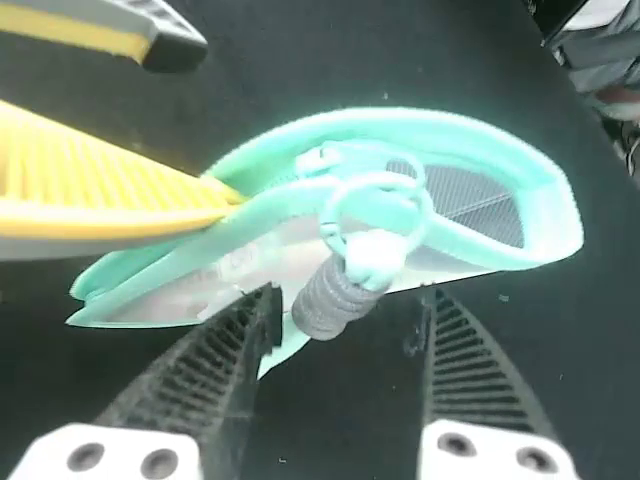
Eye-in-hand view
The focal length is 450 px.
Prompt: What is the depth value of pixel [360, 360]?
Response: About 32.7 cm

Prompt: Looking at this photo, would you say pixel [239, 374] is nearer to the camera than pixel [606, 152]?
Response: Yes

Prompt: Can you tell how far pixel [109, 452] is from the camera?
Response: About 7.1 cm

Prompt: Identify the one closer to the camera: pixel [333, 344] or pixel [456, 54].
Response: Pixel [333, 344]

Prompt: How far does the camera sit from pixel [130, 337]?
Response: About 28.9 cm

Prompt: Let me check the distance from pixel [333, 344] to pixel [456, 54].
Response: About 28.2 cm

